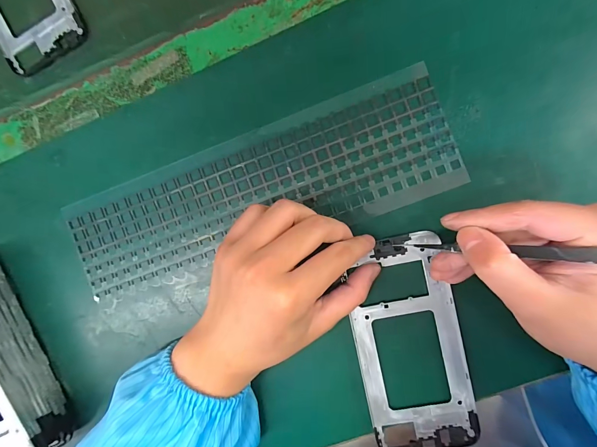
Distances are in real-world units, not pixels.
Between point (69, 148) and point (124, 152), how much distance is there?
0.153 feet

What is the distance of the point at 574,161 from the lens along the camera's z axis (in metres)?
0.211

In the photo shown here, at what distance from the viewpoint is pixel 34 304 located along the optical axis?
256 mm

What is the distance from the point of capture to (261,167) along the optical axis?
0.761 feet

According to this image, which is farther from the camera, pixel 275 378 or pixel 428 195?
pixel 275 378

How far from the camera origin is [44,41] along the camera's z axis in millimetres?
255

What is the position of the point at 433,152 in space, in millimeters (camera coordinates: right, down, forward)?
(99, -52, 221)

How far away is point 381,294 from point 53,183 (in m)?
0.280

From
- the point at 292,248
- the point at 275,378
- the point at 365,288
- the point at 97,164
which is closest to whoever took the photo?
the point at 292,248

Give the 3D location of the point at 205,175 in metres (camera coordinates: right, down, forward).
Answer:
(-0.074, -0.038, 0.236)

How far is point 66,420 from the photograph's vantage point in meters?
0.243

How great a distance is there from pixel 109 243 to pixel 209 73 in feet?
0.519

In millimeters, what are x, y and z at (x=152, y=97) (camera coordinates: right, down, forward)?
(-116, -100, 237)

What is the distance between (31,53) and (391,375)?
16.21 inches

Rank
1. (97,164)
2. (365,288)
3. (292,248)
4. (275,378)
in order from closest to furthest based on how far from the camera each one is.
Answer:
(292,248) < (365,288) < (97,164) < (275,378)

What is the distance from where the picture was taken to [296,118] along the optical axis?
0.229 m

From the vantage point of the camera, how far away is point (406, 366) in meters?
0.225

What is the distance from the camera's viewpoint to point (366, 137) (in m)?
0.225

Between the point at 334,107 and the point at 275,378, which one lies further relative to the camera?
the point at 275,378

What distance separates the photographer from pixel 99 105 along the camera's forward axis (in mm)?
242

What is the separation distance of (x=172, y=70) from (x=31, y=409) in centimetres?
27.7

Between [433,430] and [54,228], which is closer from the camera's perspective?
[433,430]

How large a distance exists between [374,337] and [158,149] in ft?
0.727
